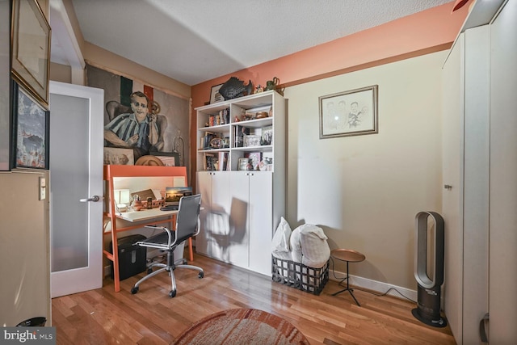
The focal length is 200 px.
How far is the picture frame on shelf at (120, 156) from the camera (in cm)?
244.9
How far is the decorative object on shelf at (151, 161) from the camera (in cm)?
271.7
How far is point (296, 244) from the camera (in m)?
2.037
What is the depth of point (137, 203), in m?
2.330
